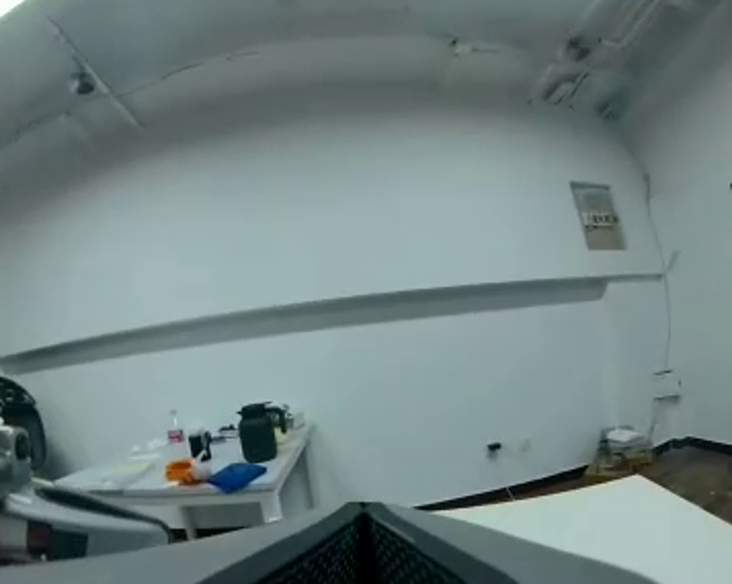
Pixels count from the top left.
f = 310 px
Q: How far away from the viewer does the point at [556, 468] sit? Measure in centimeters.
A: 162.2 cm
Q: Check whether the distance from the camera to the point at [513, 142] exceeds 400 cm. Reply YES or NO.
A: NO
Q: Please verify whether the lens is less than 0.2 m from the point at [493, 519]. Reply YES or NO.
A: NO
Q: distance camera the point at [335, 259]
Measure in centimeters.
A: 187.7 cm
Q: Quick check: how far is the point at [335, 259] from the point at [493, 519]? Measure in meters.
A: 1.621 m
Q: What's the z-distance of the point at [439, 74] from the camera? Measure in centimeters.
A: 212.4 cm
